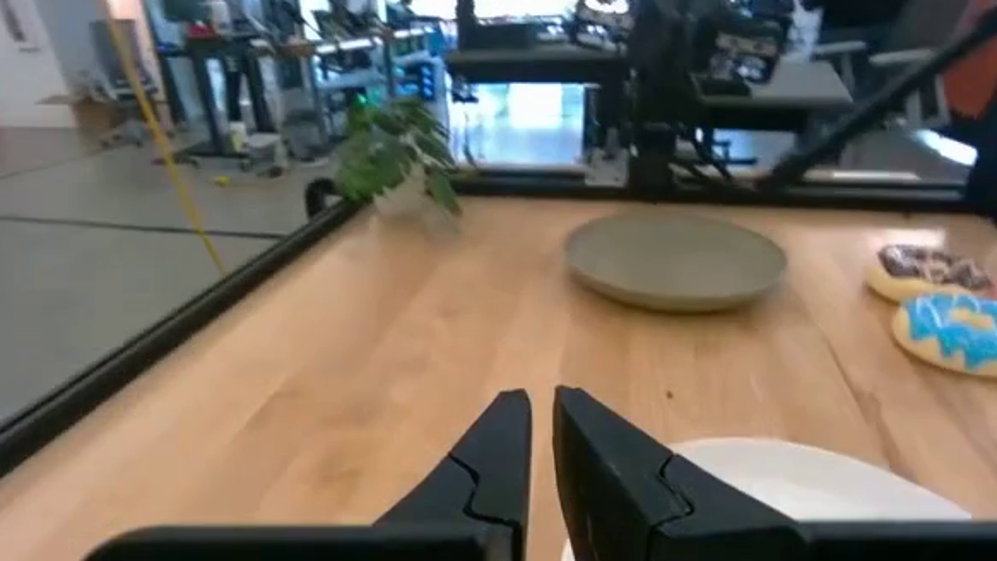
[request] In 3D, how far are the fingertips from the tiny blue donut?
[reply] 15.2 in
[request] Determine the axial distance between the fingertips and the white plate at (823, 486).
[reply] 5.0 in
[request] Where does the white plate sit, left or right, with respect to the gripper?
[reply] Right
